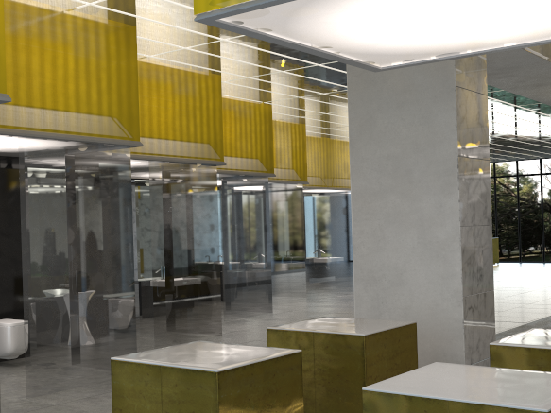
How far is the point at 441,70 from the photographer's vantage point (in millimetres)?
12686

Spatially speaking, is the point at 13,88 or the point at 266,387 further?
the point at 13,88

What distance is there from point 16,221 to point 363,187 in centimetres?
648

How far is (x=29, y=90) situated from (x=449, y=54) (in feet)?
18.9

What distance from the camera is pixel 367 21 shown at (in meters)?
7.32

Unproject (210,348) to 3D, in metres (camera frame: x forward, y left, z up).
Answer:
(8.65, 0.69, -1.51)

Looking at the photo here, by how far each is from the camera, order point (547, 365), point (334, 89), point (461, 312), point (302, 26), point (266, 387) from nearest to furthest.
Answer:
point (302, 26), point (266, 387), point (547, 365), point (461, 312), point (334, 89)

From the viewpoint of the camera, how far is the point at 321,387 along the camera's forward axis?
33.3ft

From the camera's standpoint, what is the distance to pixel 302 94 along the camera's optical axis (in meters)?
22.3

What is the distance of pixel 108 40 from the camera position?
13013 mm

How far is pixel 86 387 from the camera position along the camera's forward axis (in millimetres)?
12171

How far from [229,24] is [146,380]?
340cm

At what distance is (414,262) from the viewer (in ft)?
42.2

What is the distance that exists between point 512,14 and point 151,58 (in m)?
9.83

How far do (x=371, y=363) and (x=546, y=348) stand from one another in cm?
191

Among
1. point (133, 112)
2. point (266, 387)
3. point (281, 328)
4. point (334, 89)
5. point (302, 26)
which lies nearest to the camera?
point (302, 26)

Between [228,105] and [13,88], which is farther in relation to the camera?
[228,105]

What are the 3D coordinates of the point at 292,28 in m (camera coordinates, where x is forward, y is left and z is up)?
(7.36, -0.13, 1.55)

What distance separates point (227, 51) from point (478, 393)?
35.9 ft

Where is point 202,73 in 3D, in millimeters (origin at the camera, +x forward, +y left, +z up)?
(18037, 1589, 2937)

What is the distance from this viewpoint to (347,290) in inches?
1242

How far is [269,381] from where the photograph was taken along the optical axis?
8.05m

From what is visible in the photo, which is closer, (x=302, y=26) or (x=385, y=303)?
(x=302, y=26)
